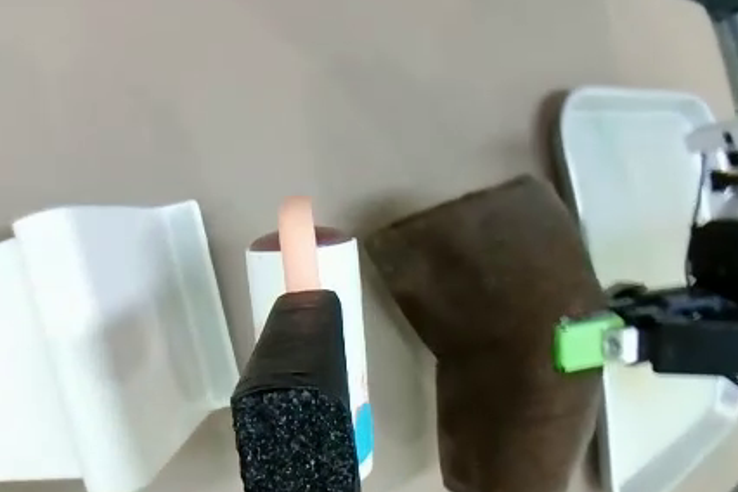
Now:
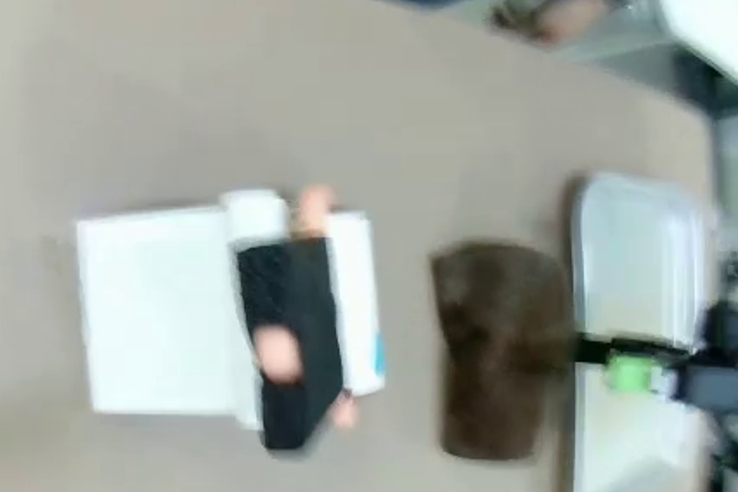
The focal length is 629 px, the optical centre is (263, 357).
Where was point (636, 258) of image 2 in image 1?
[650, 179]
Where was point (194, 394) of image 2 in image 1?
[47, 456]
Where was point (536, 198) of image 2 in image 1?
[506, 128]
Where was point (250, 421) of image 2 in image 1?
[94, 490]
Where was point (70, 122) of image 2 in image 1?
out of view
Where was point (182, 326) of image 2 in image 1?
[18, 381]
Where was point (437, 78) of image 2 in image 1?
[346, 9]
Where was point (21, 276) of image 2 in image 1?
out of view
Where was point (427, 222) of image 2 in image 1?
[358, 184]
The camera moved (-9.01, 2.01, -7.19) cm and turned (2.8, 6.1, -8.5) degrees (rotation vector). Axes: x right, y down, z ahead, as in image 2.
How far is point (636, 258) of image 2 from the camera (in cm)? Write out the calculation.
Same point in image 1: (650, 179)
Lens distortion: too large to triangulate
Depth ~ 62.1 cm
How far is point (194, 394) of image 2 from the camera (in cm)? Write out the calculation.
Same point in image 1: (47, 456)
Lens distortion: too large to triangulate
Depth ~ 31.4 cm
